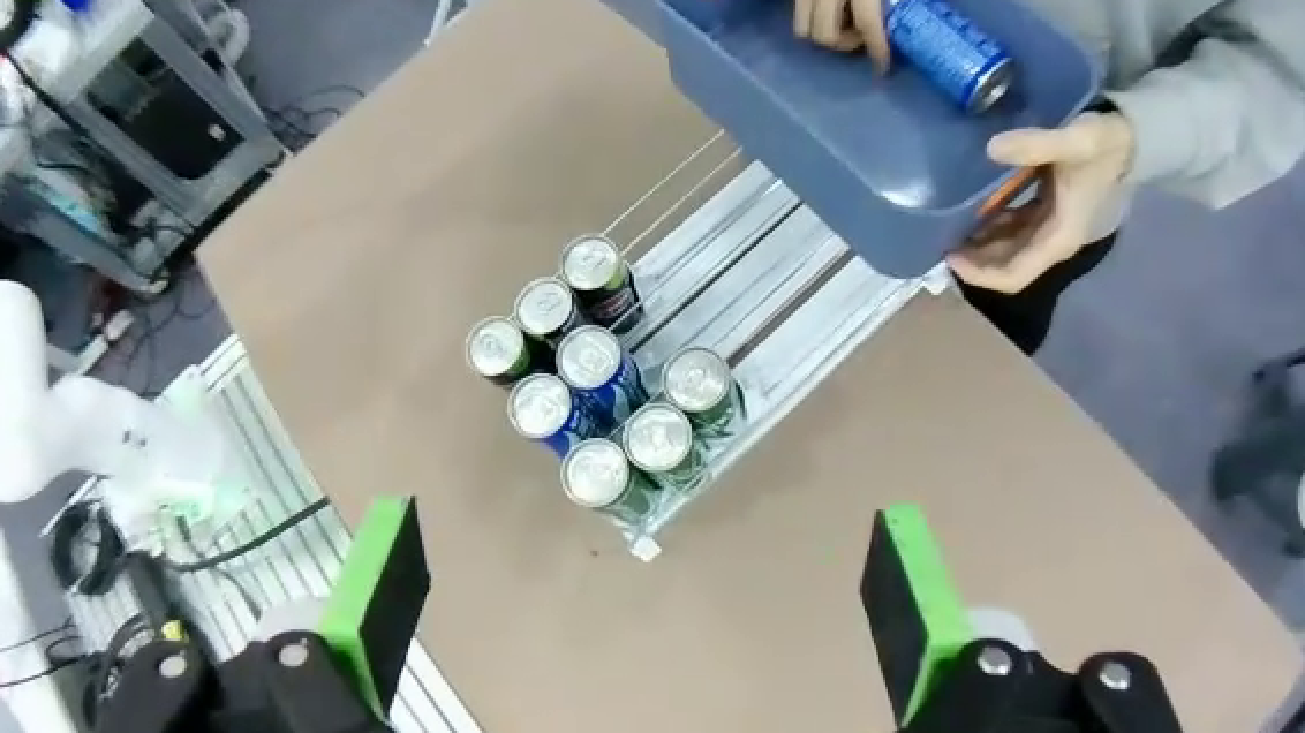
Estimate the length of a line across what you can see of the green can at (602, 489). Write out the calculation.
Real size ≈ 4.3 cm
Edges: (587, 505), (627, 464)
Size in pixels = √((627 - 587)² + (505 - 464)²) = 57 px
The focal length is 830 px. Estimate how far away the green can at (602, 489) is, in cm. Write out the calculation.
Distance from the camera = focal length · real size / size in pixels = 830 · 4.3 / 57 = 62.6 cm
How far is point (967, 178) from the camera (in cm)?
53.6
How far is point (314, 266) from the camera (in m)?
0.921
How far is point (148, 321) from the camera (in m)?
2.065
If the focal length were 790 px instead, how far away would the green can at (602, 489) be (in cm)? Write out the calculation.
Distance from the camera = focal length · real size / size in pixels = 790 · 4.3 / 57 = 59.6 cm
